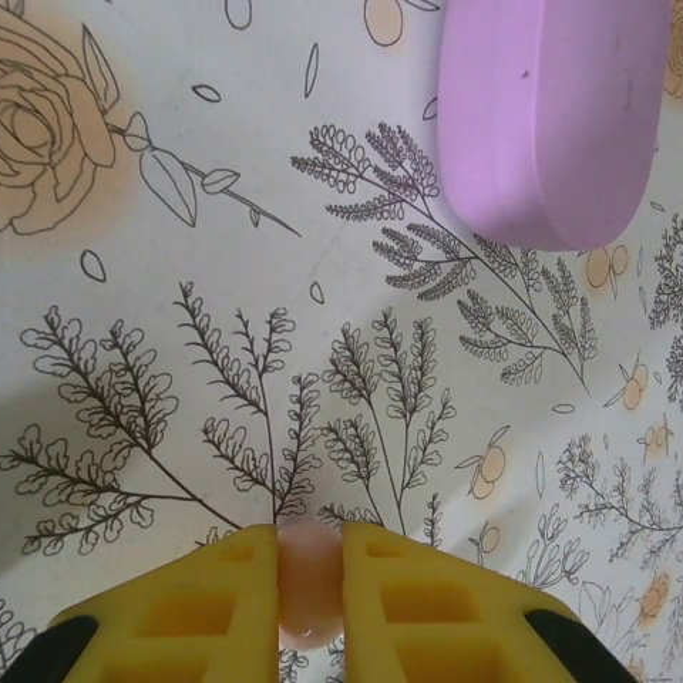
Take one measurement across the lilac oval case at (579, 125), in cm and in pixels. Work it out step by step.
True size ≈ 4.1 cm
Opposite edges: (437, 125), (658, 125)
Size in pixels = 658 − 437 = 221 px
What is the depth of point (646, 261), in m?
0.161
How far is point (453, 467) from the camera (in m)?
0.126
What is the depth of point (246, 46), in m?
0.082
